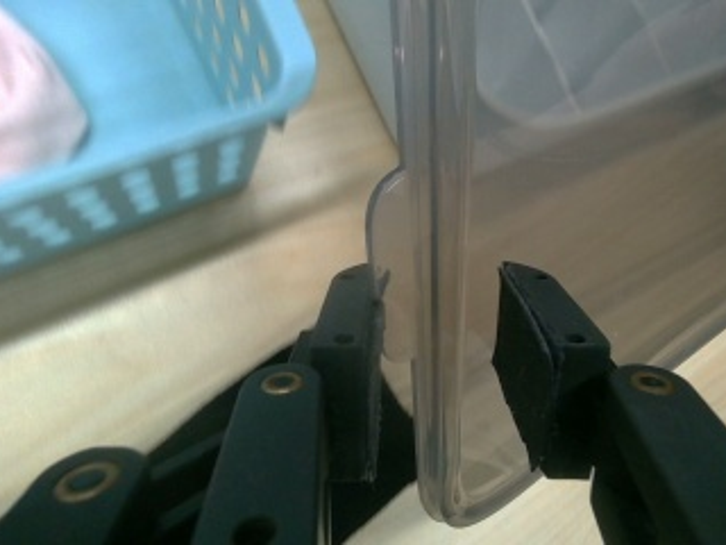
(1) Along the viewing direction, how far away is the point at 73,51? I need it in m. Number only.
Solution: 0.200
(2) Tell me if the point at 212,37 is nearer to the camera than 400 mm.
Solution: yes
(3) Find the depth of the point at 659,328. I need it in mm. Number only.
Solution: 272
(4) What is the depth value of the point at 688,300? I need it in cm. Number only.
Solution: 28.1
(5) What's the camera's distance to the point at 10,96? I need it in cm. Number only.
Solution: 18.1
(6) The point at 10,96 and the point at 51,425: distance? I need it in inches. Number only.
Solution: 4.6
